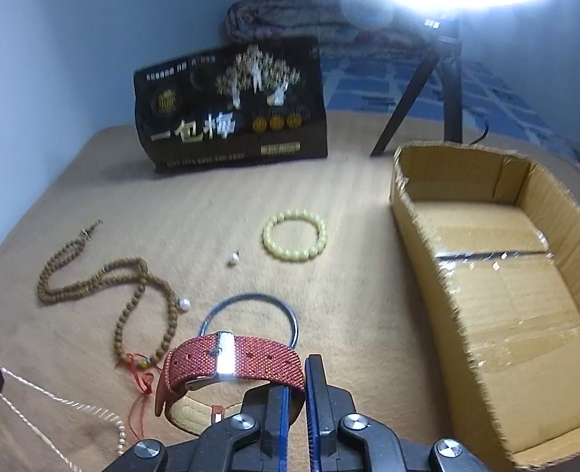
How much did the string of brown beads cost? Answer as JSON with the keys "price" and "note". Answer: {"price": null, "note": "The price of the brown beads can't be told from the photo."}
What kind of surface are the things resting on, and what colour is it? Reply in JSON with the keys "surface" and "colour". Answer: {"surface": "flat tabletop", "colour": "tan"}
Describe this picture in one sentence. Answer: A gripper holds a red strap with a metal buckle above a tan surface where beaded jewellery, a black package and an open cardboard box are laid out.
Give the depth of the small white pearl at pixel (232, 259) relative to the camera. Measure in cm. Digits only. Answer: 25.7
